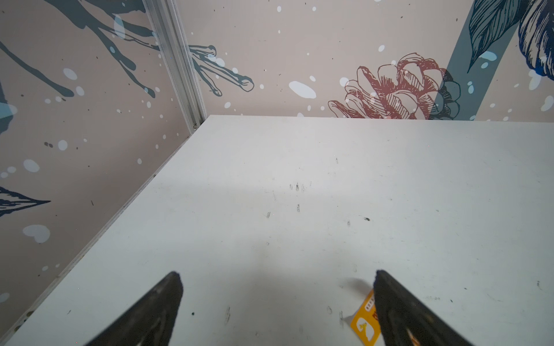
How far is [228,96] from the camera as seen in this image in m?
0.479

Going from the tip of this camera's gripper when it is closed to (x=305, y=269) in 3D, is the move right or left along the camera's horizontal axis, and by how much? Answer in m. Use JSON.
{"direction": "right", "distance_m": 0.030}

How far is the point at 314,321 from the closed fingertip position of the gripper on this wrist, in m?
0.104

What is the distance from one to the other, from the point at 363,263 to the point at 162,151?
1.386 ft

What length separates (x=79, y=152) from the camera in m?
0.273

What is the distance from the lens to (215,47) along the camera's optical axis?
1.379 ft

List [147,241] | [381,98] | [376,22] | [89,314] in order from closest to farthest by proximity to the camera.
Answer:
[89,314] < [147,241] < [376,22] < [381,98]

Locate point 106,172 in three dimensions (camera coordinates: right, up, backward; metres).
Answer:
(-0.269, -0.005, -0.310)

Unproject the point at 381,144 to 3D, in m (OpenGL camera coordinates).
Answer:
(0.190, 0.042, -0.350)

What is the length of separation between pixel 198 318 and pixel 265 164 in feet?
0.684

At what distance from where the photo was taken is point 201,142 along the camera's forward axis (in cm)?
38.8

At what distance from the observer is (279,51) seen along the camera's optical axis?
40.7 cm

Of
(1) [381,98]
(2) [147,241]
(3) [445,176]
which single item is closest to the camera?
(2) [147,241]

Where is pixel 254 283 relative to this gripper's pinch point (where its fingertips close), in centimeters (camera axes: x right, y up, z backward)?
(-2.1, -5.4, -9.4)

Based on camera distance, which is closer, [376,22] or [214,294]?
[214,294]

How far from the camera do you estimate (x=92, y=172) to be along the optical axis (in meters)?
0.289

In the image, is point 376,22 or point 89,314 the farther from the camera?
point 376,22

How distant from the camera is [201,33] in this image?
16.03 inches

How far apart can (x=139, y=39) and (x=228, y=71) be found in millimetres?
167

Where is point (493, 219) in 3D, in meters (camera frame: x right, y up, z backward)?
(0.255, -0.055, -0.227)

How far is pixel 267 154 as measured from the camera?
13.60 inches

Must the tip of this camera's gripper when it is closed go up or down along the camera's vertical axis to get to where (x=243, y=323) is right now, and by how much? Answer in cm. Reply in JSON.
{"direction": "down", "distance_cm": 7.3}

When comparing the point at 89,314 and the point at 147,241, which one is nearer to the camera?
the point at 89,314

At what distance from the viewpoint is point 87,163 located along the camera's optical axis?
0.282m

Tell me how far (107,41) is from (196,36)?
6.48 inches

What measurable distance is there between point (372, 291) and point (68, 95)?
16.55 inches

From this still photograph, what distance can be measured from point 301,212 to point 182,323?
0.517 feet
